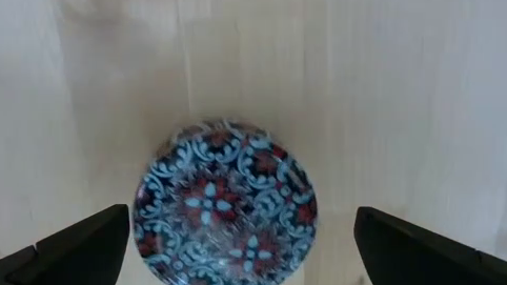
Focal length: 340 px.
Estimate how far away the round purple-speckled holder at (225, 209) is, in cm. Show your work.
Physical size ≈ 5.8 cm
Opposite edges: (159, 277), (285, 151)
Size in the image = √((285 − 159)² + (277 − 151)²) = 178 px
Distance from the camera = focal length × physical size / size in the image = 340 × 5.8 / 178 = 11.1 cm
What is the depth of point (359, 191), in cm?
15.2
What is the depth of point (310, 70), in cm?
13.5
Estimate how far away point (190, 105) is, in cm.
13.6
